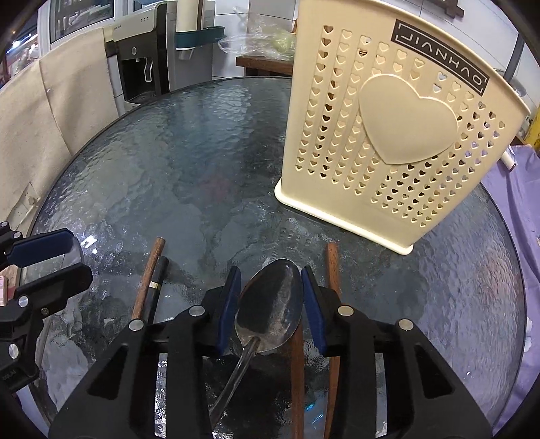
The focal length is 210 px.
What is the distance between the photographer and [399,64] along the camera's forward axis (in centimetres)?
6.1

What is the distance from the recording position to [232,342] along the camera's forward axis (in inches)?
4.14

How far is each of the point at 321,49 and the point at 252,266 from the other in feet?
0.45

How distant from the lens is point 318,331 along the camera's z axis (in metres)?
0.07

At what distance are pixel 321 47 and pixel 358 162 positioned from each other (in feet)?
0.24

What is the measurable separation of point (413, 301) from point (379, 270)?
0.04 m

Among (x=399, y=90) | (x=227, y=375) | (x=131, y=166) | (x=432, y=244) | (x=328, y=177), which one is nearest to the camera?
(x=399, y=90)

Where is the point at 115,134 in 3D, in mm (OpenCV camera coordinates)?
(-230, -124, 227)

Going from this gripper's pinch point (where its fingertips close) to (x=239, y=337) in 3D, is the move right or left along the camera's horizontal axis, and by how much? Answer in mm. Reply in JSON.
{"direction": "left", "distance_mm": 19}

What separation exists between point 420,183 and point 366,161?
0.04 m

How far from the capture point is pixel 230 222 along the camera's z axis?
0.16m

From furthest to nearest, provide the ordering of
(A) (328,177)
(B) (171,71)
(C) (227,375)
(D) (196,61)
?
(D) (196,61), (B) (171,71), (A) (328,177), (C) (227,375)

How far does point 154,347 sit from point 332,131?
13.8 cm

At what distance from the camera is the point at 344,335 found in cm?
6.6

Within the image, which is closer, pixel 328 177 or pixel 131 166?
pixel 328 177

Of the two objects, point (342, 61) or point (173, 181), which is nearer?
point (342, 61)

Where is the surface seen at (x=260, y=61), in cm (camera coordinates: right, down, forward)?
(-3.1, -53.3, 56.1)

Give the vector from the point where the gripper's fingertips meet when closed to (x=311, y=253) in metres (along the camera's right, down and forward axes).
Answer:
(0.029, -0.010, 0.018)

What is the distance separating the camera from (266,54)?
574 mm

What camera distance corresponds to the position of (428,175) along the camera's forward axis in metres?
0.10

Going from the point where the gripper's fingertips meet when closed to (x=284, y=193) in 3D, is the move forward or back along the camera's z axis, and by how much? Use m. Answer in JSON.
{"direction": "forward", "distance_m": 0.040}

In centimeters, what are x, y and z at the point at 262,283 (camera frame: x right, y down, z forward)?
(-0.4, 3.5, 10.9)

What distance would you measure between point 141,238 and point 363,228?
0.18 meters

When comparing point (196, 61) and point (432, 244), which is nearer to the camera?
point (432, 244)

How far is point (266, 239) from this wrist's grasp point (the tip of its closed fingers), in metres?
0.03

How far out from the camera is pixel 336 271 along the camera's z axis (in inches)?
5.38

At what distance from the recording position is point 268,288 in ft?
0.35
